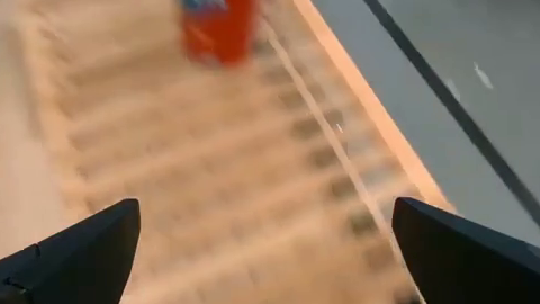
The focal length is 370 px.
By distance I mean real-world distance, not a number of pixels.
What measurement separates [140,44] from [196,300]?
0.213 m

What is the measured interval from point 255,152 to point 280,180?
0.028 m

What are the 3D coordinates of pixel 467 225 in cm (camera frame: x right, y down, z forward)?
(4.5, 1.7, 8.7)

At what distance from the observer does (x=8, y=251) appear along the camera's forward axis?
369 mm

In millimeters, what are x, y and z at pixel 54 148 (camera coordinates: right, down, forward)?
(-158, -3, 254)

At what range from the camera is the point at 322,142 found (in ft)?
0.944

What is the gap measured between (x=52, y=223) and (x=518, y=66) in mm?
1894

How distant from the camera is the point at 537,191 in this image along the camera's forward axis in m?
1.417

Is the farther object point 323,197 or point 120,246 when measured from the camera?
point 323,197

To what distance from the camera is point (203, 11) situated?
237mm

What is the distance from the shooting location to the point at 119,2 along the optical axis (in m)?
0.323

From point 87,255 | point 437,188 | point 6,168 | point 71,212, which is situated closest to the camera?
point 87,255

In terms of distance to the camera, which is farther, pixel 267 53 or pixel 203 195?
pixel 267 53

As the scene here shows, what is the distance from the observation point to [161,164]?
0.260m

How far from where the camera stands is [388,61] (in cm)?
159.5

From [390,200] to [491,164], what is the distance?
1.378m

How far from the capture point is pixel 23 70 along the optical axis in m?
0.469

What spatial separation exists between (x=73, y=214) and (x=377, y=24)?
1.696m

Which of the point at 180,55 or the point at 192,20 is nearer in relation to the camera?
the point at 192,20

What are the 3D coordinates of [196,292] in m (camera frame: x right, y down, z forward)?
(-0.047, 0.088, 0.228)

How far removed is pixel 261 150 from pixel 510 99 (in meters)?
1.660

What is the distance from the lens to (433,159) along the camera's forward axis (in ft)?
4.641

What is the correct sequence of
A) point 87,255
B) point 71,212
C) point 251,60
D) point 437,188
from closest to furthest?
point 87,255, point 71,212, point 437,188, point 251,60
